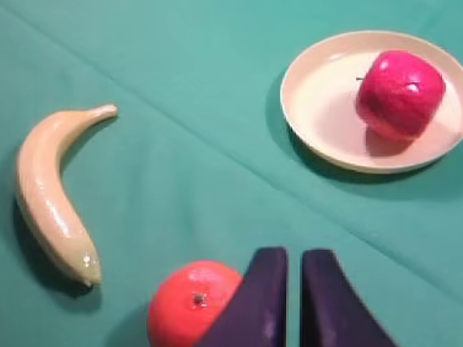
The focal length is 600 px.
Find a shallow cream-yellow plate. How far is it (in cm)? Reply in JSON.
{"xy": [321, 100], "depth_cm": 59.4}
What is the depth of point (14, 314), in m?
0.461
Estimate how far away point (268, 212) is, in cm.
51.3
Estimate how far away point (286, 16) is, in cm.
69.4
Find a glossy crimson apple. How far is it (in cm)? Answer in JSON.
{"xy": [400, 94], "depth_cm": 50.2}
